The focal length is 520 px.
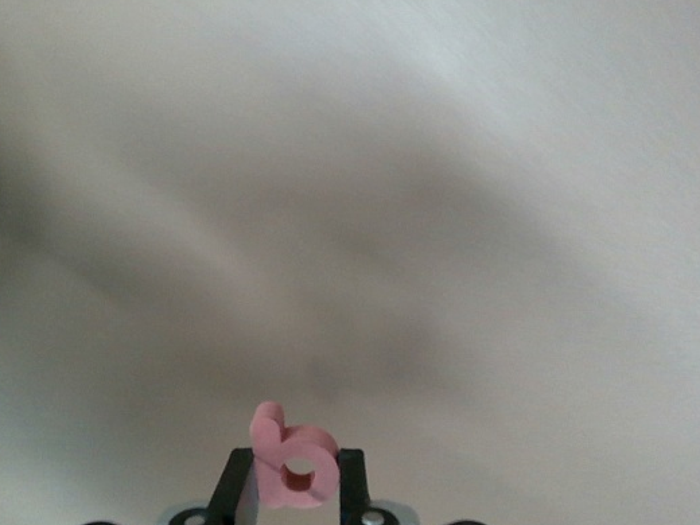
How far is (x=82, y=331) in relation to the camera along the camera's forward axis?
0.224 meters

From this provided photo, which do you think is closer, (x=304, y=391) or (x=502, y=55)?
(x=502, y=55)

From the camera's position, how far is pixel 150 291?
21.6cm

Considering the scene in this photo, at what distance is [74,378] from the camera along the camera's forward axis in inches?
9.13

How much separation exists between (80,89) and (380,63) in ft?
0.365

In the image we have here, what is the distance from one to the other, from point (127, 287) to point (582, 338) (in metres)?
0.188

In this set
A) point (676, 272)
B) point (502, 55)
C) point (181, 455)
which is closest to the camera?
point (502, 55)

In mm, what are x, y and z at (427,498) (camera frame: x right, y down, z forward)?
(36, 111, 241)

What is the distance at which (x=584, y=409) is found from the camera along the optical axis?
0.728ft

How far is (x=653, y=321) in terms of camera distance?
8.19 inches

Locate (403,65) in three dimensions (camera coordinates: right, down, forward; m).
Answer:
(0.018, -0.068, 0.184)

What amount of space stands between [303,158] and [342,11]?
0.051 meters

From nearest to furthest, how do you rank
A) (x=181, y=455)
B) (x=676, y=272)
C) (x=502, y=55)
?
1. (x=502, y=55)
2. (x=676, y=272)
3. (x=181, y=455)

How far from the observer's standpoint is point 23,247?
0.696ft

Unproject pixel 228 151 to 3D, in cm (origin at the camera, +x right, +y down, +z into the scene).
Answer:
(-4.6, -4.2, 19.6)

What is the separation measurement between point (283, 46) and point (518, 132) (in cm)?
8.8

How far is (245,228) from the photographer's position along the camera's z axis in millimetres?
205

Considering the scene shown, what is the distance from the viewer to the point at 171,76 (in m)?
0.189

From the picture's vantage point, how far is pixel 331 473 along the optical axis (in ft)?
0.492

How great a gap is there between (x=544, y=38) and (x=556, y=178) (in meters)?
0.048

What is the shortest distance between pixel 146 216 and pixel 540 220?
0.153 meters

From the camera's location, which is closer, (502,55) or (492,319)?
(502,55)

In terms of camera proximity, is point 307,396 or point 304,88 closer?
point 304,88
